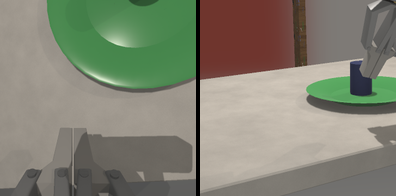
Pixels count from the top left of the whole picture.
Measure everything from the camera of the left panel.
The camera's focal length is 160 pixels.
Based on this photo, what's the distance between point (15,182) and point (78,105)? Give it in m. 0.145 m
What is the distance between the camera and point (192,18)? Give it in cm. 16.8 cm
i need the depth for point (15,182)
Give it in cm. 21.1 cm
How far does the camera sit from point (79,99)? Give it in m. 0.192 m
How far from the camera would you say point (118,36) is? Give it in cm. 17.8 cm
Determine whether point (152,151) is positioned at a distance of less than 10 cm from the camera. nope
